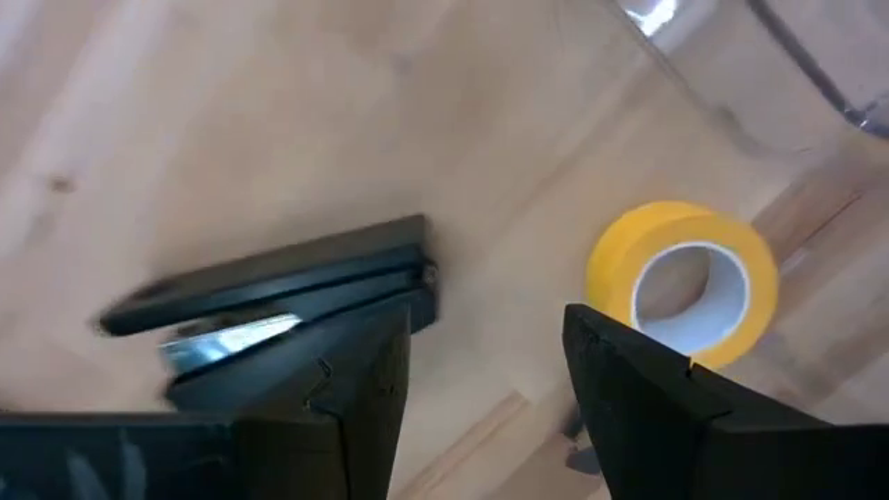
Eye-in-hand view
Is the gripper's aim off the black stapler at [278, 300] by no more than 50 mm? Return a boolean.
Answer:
False
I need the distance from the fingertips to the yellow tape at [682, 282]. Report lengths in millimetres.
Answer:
Around 121 mm to the yellow tape at [682, 282].
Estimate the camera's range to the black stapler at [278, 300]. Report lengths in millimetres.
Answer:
The black stapler at [278, 300] sits about 170 mm away.
